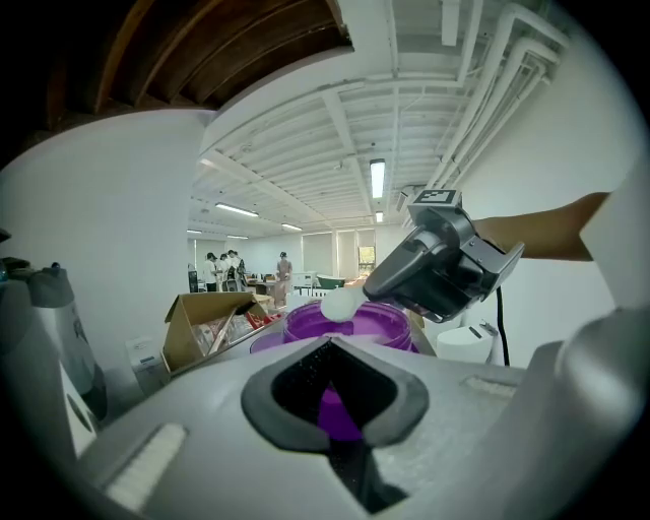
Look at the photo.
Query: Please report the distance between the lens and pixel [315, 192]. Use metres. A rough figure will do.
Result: 3.23 metres
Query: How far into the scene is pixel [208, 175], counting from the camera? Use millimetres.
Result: 2025 millimetres
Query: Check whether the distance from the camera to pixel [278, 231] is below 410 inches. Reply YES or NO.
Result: YES
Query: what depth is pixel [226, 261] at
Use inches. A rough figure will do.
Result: 152 inches
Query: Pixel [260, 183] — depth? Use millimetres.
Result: 2424 millimetres
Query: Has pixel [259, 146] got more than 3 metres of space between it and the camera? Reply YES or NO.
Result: NO
